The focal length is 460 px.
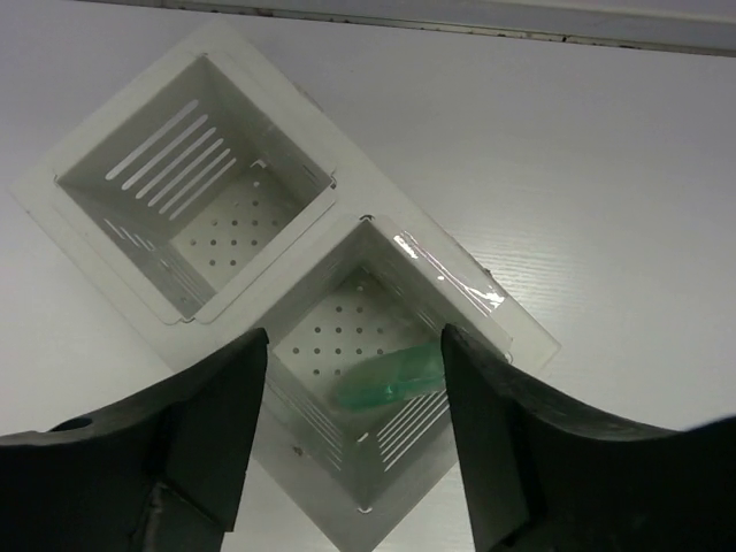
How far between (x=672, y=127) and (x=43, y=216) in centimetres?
38.3

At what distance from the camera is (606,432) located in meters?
0.066

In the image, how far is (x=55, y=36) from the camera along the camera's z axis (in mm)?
317

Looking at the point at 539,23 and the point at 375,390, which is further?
the point at 539,23

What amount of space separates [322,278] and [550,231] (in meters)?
0.180

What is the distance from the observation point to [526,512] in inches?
2.86

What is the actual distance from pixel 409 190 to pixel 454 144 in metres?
0.047

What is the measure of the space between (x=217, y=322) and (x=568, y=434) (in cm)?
13.1

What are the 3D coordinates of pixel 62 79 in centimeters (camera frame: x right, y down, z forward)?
(-21.4, -13.9, 31.3)

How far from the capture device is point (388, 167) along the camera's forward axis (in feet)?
1.019

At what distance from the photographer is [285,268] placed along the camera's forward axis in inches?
6.72

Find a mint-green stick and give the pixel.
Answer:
(391, 376)

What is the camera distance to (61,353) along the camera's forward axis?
11.21 inches

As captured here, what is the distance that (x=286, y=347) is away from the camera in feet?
0.927

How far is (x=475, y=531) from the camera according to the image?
0.110 m

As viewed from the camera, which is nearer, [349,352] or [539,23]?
[349,352]

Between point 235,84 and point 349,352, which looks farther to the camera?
point 349,352

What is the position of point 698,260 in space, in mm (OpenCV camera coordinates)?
(227, -13, 311)
